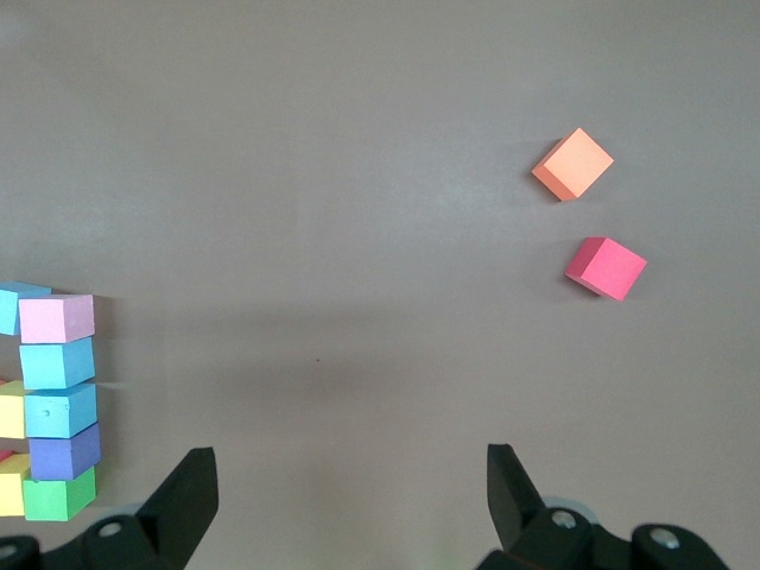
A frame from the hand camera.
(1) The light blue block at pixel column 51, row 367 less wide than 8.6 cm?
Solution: Yes.
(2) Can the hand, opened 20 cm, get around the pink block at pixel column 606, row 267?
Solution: Yes.
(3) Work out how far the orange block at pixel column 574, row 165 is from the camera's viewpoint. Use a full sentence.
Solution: The camera is separated from the orange block at pixel column 574, row 165 by 55.8 cm.
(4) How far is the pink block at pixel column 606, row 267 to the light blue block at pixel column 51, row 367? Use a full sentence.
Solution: The light blue block at pixel column 51, row 367 lies at a distance from the pink block at pixel column 606, row 267 of about 74.1 cm.
